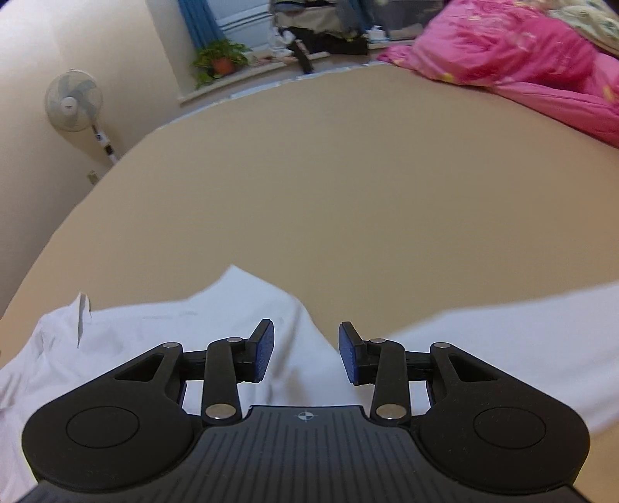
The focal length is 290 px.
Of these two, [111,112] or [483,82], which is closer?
[483,82]

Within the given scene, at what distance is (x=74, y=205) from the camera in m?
1.425

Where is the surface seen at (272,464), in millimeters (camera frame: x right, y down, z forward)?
(-6, 38, 44)

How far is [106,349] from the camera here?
0.796ft

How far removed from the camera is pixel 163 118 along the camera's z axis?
5.304 ft

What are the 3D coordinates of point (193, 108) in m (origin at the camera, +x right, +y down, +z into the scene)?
(-0.737, -0.973, 1.607)

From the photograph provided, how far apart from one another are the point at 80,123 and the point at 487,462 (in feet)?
7.058

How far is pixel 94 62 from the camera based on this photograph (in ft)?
3.958

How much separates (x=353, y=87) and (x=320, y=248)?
697 millimetres

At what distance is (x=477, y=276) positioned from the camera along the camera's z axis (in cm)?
21.4

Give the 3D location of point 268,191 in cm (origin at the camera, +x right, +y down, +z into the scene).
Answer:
(-5.3, -9.3, 39.2)

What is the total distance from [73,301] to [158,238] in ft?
0.586

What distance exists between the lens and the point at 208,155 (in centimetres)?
59.0

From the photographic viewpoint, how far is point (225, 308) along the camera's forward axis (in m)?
0.243

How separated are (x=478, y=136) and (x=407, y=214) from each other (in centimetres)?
25.8

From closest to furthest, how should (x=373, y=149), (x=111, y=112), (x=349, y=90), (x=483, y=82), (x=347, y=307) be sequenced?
(x=347, y=307)
(x=373, y=149)
(x=483, y=82)
(x=349, y=90)
(x=111, y=112)

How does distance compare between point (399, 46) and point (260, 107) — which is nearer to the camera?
point (260, 107)

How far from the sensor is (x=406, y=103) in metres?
0.559

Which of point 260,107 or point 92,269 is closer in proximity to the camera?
point 92,269

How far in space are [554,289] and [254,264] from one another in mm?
287

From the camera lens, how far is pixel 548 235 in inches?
8.63

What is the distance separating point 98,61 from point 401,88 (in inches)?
76.67

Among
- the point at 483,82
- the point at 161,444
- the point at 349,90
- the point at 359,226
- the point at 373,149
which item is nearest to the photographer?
the point at 161,444
